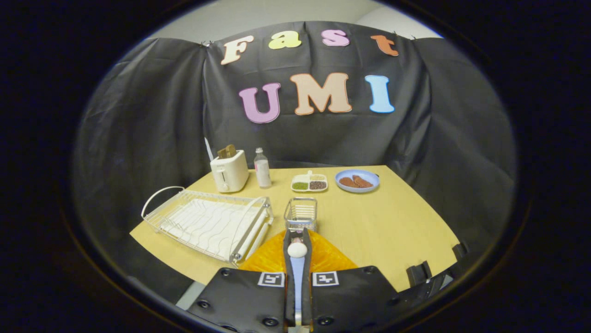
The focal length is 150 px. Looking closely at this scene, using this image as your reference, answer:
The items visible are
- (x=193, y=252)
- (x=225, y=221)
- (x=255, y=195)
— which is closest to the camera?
(x=193, y=252)

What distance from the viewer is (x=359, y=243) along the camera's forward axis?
337 millimetres

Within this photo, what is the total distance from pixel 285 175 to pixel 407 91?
3.204ft

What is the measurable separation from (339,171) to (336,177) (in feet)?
0.34

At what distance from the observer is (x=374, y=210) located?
0.45 meters

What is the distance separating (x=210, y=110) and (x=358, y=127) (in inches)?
40.45

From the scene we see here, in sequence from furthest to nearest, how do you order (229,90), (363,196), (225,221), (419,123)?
(229,90), (419,123), (363,196), (225,221)

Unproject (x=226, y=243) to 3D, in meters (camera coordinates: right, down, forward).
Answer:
(-0.204, 0.232, 0.348)

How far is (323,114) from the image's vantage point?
32.40 inches

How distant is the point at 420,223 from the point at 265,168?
0.63 metres

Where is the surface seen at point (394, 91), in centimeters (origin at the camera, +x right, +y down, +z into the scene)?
(60.2, -58.1, 67.2)

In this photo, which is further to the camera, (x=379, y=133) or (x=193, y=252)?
(x=379, y=133)

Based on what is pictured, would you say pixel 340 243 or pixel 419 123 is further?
pixel 419 123

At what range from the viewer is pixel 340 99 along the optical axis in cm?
76.8

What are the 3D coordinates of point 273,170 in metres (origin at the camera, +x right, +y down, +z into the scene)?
(-0.141, -0.013, 0.833)

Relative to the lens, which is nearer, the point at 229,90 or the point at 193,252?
the point at 193,252

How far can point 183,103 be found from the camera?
700 mm

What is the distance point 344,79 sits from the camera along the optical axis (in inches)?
28.06

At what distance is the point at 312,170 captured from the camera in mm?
785

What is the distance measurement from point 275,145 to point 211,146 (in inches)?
20.38

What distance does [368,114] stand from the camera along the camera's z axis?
0.77 m

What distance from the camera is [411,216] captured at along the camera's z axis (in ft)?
1.23

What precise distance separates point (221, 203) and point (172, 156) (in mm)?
568
